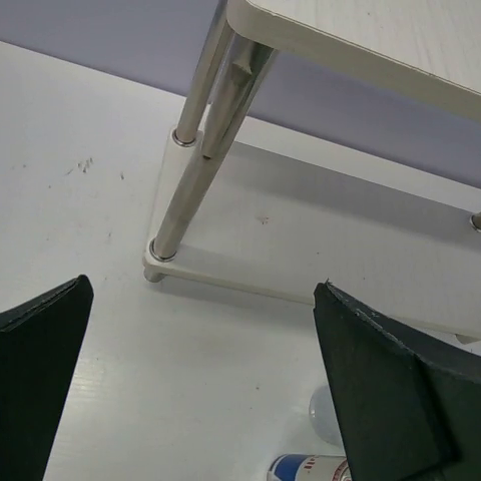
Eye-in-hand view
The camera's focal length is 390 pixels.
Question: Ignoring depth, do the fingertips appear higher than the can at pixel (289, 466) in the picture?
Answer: yes

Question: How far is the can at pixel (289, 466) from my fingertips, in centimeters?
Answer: 31.9

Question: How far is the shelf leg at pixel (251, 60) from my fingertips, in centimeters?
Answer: 12.3

